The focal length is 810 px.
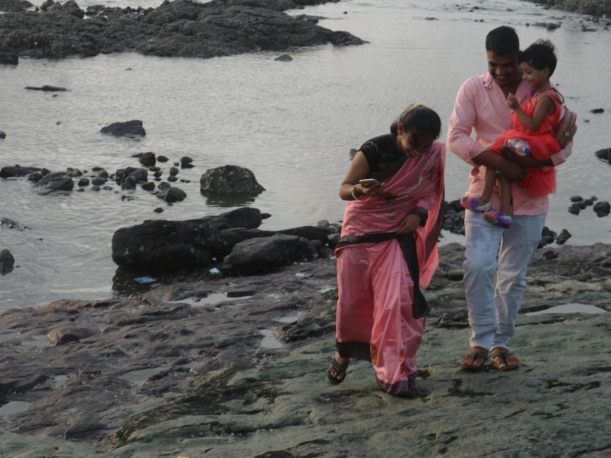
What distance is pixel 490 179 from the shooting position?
4403mm

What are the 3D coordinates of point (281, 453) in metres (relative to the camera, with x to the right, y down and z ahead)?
(-0.11, 1.01, 3.66)

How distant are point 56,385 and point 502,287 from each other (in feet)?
10.3

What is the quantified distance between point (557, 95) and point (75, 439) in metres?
3.36

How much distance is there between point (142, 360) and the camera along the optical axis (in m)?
6.04

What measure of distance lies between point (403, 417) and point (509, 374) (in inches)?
32.5

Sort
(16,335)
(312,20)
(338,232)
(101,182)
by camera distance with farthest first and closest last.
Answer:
(312,20), (101,182), (338,232), (16,335)

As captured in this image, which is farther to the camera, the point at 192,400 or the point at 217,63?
the point at 217,63

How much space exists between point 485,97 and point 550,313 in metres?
2.38

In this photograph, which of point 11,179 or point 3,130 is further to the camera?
point 3,130

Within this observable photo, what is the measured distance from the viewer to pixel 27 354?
6.21 meters

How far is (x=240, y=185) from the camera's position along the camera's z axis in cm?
1076

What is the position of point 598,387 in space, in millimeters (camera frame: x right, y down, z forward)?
(1453, 787, 3995)

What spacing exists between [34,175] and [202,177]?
2.29 metres

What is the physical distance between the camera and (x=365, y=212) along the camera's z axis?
444 centimetres

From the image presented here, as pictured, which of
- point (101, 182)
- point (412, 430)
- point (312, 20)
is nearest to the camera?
point (412, 430)

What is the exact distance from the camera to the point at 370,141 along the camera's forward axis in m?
4.40

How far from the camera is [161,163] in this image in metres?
12.0

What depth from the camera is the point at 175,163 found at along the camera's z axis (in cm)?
1191

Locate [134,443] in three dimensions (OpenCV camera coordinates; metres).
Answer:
(-0.87, 1.09, 4.13)

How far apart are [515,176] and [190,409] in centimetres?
223

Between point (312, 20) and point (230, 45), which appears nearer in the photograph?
point (230, 45)

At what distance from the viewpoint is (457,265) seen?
323 inches
